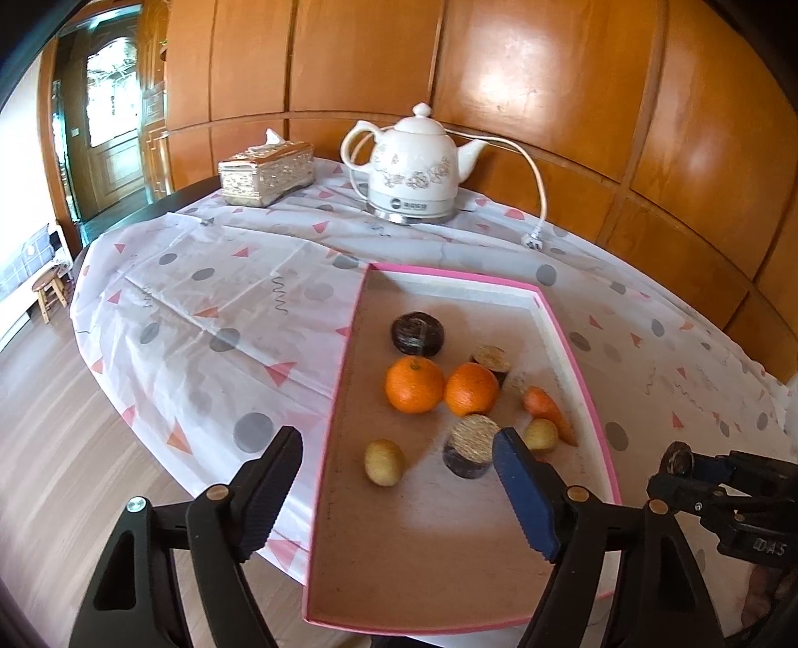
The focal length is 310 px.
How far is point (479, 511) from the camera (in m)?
0.168
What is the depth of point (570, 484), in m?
0.181
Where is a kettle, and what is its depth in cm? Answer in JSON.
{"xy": [417, 167], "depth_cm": 39.5}
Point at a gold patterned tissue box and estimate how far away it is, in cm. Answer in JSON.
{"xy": [262, 174], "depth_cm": 44.1}
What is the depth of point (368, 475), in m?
0.168
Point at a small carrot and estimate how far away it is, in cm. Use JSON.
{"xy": [538, 404], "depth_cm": 21.1}
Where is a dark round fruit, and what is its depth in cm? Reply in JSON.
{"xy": [417, 334], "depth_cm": 24.2}
